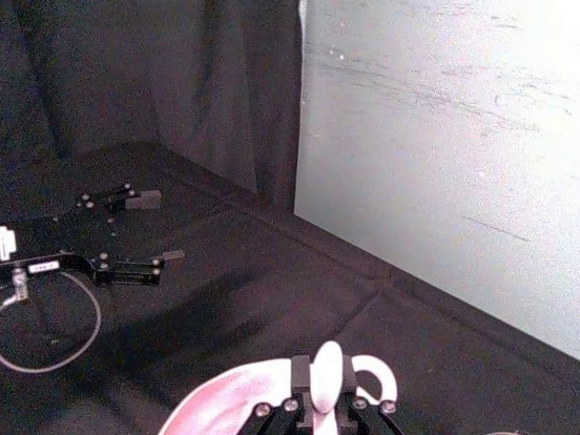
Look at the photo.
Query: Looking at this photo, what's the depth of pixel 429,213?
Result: 83.4 cm from the camera.
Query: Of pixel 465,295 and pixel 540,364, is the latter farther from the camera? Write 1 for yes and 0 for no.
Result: 0
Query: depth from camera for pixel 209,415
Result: 30.7 cm or so.
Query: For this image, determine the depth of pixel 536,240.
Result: It's 71.5 cm away.
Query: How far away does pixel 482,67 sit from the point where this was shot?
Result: Its depth is about 67.1 cm.
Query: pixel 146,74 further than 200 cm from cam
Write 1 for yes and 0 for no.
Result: 0
